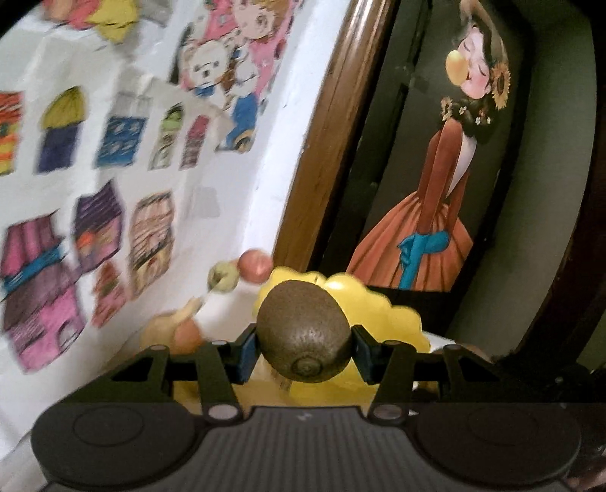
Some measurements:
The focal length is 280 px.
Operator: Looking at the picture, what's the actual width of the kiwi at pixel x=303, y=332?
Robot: 4.6 cm.
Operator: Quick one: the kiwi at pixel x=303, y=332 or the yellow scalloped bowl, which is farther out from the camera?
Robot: The yellow scalloped bowl.
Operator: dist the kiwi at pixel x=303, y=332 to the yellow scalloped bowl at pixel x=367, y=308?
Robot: 28.2 cm.
